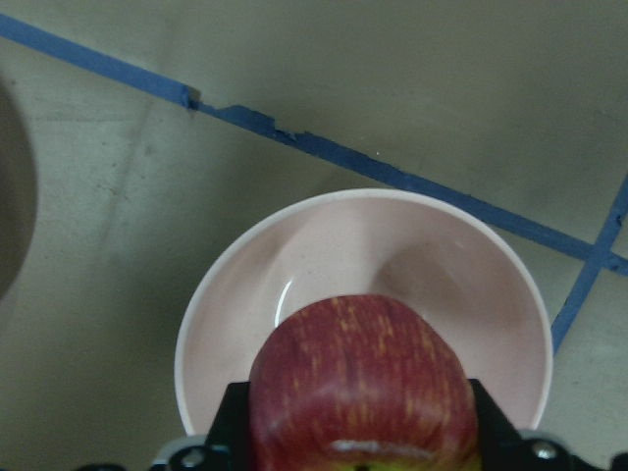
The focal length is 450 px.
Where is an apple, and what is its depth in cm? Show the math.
Position in the image: (358, 390)
Edge pixels: (250, 382), (469, 382)
Size in the image = 469 - 250 = 219 px
Real size ≈ 6.6 cm
Distance = focal length · real size / size in the image = 450 · 6.6 / 219 = 13.6 cm
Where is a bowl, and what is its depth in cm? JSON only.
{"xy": [406, 245], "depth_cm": 23.1}
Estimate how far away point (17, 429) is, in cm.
25.5
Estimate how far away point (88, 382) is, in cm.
25.1
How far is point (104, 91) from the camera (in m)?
0.22
